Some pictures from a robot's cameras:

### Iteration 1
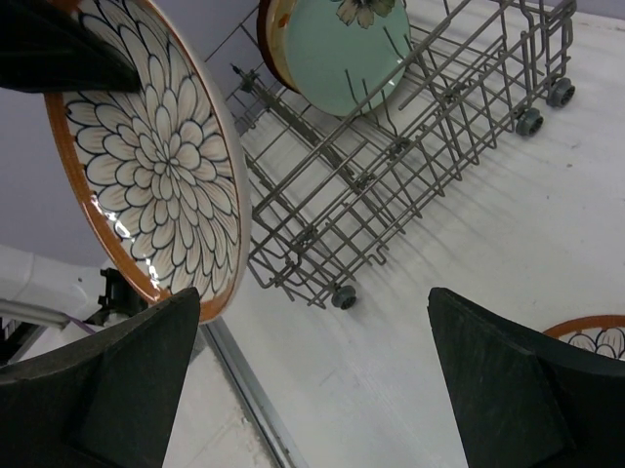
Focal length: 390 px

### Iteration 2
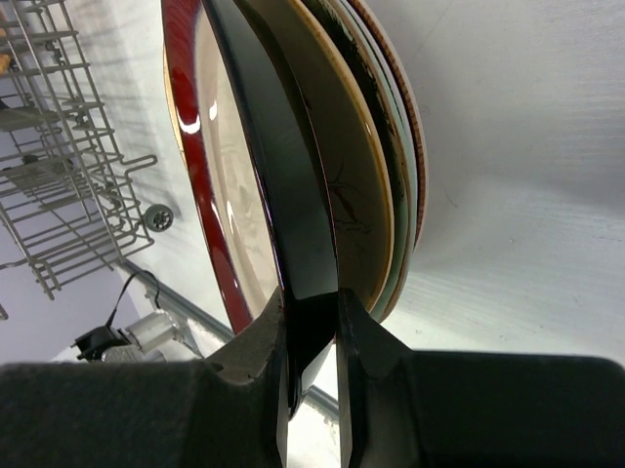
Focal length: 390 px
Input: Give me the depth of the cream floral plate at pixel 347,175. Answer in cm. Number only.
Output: 13.6
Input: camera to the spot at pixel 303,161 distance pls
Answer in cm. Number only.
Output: 10.9
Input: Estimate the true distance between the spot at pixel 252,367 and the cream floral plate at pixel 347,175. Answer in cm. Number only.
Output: 8.0
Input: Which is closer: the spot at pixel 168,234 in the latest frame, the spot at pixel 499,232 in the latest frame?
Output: spot at pixel 499,232 in the latest frame
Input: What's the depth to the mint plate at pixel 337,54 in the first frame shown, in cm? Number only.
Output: 56.3
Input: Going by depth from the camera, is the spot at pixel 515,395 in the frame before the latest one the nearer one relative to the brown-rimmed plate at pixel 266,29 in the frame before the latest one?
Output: yes
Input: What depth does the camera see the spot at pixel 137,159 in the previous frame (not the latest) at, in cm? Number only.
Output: 27.6
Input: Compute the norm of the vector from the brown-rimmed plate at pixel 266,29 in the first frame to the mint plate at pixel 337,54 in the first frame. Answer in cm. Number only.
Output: 11.1
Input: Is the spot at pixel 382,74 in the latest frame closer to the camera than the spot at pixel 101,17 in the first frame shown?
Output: yes
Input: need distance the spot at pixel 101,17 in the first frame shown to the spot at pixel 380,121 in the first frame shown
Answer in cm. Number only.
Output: 46.1
